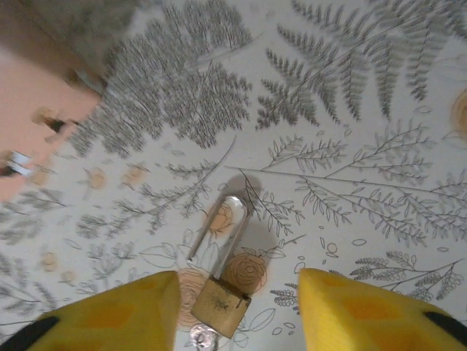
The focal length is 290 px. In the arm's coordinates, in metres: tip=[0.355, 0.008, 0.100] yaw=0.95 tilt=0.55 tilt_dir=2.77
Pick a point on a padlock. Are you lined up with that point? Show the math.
Padlock: pixel (220, 303)
Spot straight below the gripper: (259, 243)
Gap right in the image ~ -0.024 m
Gap up in the image ~ -0.034 m
Image right, in the arm's axes = (cos(yaw), sin(yaw)) = (cos(0.95), sin(0.95)) = (0.582, 0.813)
Image up, in the arm's axes = (-sin(yaw), cos(yaw)) = (-0.813, 0.582)
Move = gap right * image right + gap up * image up = -0.024 * (0.582, 0.813) + (-0.034) * (-0.813, 0.582) = (0.014, -0.039) m
Goal = tip + move = (0.355, 0.008) + (0.014, -0.039) = (0.369, -0.031) m
Distance to move = sqrt(0.014**2 + (-0.039)**2) = 0.041 m
Lined up (within 0.02 m)? 0.041 >= 0.02, so no
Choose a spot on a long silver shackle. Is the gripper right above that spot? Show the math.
Long silver shackle: pixel (242, 230)
Spot straight below the gripper: (259, 243)
Gap right in the image ~ -0.011 m
Gap up in the image ~ 0.008 m
Image right, in the arm's axes = (cos(yaw), sin(yaw)) = (cos(0.95), sin(0.95)) = (0.582, 0.813)
Image up, in the arm's axes = (-sin(yaw), cos(yaw)) = (-0.813, 0.582)
Move = gap right * image right + gap up * image up = -0.011 * (0.582, 0.813) + 0.008 * (-0.813, 0.582) = (-0.013, -0.004) m
Goal = tip + move = (0.355, 0.008) + (-0.013, -0.004) = (0.342, 0.004) m
Distance to move = sqrt((-0.013)**2 + (-0.004)**2) = 0.014 m
Lined up (within 0.02 m)? 0.014 < 0.02, so yes
